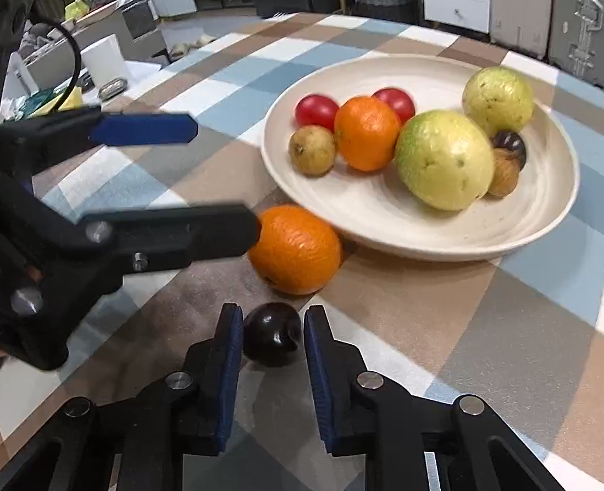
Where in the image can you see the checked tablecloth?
(559, 323)

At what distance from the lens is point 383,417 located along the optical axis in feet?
0.22

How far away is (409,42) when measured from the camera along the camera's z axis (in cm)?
35.8

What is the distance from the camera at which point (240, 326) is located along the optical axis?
115 millimetres

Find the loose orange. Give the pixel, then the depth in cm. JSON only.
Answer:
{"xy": [295, 249], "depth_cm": 14.0}

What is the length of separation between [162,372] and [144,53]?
76.87 inches

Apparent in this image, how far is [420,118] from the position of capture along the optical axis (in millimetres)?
158

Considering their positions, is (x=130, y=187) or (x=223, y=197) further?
(x=130, y=187)

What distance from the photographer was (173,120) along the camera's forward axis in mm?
159

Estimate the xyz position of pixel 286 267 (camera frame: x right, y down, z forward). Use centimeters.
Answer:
(-0.6, 0.9, 14.2)

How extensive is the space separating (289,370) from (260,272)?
47 millimetres

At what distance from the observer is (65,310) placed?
62 millimetres

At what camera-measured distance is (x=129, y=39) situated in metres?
1.14

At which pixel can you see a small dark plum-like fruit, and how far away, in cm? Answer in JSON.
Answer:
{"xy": [271, 335], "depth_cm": 13.2}

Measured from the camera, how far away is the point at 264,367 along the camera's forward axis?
149mm

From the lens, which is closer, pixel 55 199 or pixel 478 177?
pixel 478 177

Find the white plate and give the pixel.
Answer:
[548,218]

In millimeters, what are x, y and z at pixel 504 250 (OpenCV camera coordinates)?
(92, 3, 134)

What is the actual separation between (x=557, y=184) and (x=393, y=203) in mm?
113

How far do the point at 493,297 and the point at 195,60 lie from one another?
1.537ft

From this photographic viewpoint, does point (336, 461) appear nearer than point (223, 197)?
Yes
